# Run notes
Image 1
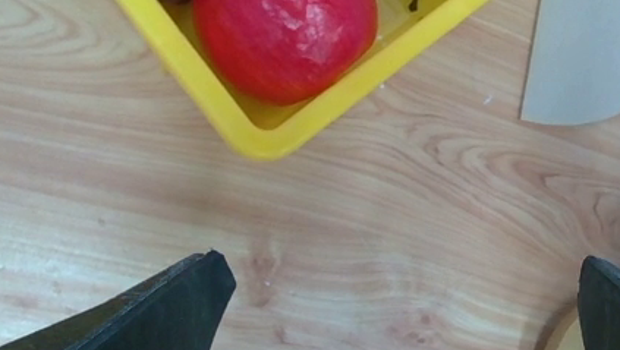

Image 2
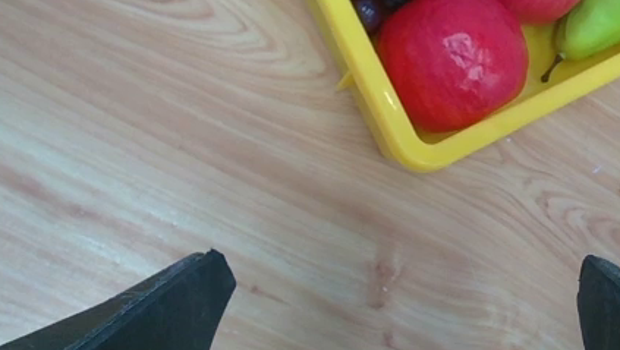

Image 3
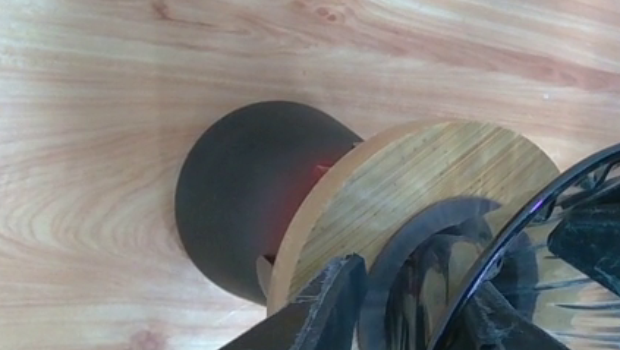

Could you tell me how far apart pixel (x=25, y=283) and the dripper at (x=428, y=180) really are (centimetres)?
17.8
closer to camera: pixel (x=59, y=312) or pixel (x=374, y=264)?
pixel (x=374, y=264)
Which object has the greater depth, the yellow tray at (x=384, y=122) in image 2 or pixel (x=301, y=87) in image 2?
pixel (x=301, y=87) in image 2
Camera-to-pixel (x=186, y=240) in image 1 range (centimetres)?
31.1
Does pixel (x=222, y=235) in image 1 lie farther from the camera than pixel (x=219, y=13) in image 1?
yes
